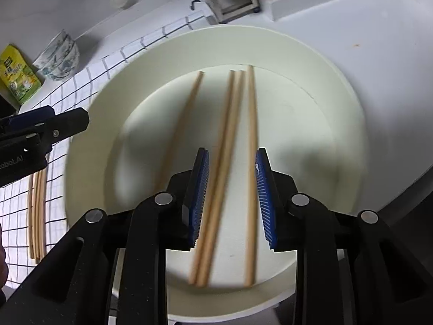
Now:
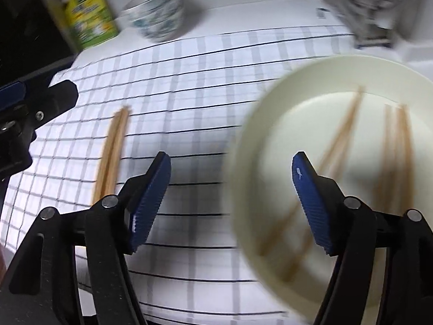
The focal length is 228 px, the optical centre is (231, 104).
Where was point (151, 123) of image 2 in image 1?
[61, 150]
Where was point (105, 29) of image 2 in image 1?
[32, 82]
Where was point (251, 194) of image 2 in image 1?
[109, 186]
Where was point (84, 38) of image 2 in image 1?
[19, 95]
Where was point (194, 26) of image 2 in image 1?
[91, 58]
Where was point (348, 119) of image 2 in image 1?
[187, 98]
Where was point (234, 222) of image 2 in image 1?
[72, 204]
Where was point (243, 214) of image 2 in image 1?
[99, 203]
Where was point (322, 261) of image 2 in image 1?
hidden
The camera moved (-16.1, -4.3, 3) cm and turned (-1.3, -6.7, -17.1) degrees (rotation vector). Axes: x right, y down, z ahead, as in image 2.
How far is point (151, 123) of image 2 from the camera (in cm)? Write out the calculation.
Match in image 1: (61, 150)
Lens distortion: too large to triangulate
Depth by eye ≈ 33.0 cm
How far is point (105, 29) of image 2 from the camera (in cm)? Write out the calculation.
Match in image 1: (32, 82)
Lens distortion: too large to triangulate
Depth by eye ≈ 51.9 cm
